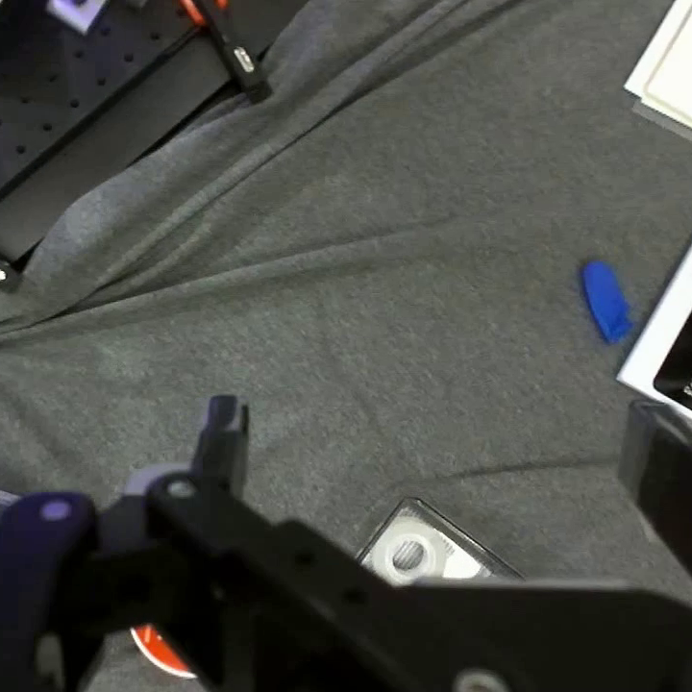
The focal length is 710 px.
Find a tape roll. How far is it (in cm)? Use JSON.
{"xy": [410, 549], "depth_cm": 53.5}
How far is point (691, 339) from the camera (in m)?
0.519
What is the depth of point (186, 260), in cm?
52.2
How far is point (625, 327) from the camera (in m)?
0.525
